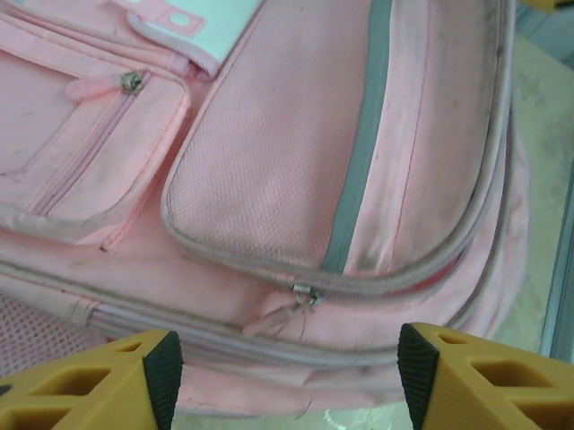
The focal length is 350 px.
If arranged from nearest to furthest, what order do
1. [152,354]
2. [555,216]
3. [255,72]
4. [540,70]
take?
1. [152,354]
2. [255,72]
3. [555,216]
4. [540,70]

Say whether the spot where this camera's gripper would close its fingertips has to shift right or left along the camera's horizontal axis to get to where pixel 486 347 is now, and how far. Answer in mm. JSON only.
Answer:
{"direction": "right", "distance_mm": 41}

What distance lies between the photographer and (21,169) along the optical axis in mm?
164

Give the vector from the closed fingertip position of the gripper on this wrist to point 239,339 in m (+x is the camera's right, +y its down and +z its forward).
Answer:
(-0.022, 0.022, 0.066)

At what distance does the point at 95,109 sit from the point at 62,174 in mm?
39

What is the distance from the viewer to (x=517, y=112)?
0.452 metres

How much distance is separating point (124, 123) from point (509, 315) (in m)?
0.335

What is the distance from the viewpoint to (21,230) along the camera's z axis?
0.157 metres

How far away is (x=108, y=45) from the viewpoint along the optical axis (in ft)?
0.643

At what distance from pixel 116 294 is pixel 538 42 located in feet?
2.408

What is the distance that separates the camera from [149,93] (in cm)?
19.0

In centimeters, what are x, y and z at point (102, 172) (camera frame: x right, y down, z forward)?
(-8.6, -2.0, 16.6)

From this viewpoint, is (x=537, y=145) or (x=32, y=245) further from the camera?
(x=537, y=145)

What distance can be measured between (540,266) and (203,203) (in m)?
0.342

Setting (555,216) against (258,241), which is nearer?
(258,241)

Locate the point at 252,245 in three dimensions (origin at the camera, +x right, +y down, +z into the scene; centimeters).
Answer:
(-1.4, 1.4, 16.2)

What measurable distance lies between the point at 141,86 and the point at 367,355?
0.181m

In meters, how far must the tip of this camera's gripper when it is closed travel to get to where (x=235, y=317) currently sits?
0.077

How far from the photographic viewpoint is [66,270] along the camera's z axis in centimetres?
16.2

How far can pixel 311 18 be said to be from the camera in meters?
0.235

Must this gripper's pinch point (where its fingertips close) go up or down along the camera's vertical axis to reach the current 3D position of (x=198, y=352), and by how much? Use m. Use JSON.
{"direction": "down", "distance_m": 0.029}

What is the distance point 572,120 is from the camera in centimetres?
48.2

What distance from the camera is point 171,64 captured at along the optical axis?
0.668 feet

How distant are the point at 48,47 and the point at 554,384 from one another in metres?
0.246

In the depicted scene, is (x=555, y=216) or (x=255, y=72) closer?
(x=255, y=72)

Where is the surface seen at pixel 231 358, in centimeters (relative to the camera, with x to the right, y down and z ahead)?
(-2.4, 6.7, 16.4)

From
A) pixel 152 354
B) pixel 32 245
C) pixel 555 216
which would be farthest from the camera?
pixel 555 216
